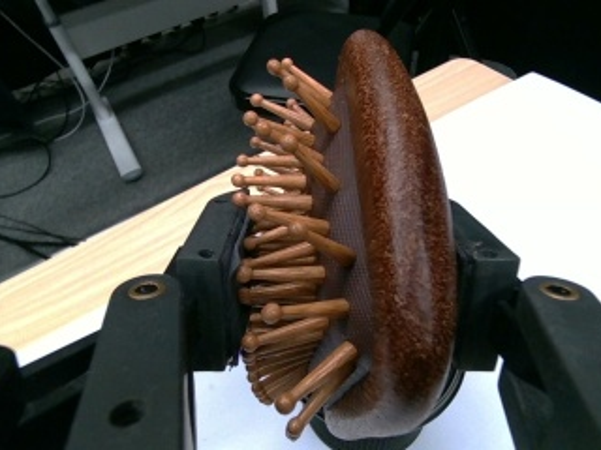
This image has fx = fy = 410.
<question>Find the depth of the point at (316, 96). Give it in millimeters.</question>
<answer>approximately 107 millimeters</answer>
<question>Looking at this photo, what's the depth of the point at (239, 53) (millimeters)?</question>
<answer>approximately 1781 millimeters</answer>
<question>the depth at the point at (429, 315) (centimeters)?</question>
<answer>approximately 6.7 centimeters</answer>
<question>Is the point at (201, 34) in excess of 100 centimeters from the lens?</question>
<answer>yep</answer>
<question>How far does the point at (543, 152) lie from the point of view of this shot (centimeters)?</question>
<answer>approximately 39.6 centimeters</answer>
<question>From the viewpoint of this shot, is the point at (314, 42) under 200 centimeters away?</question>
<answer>yep</answer>
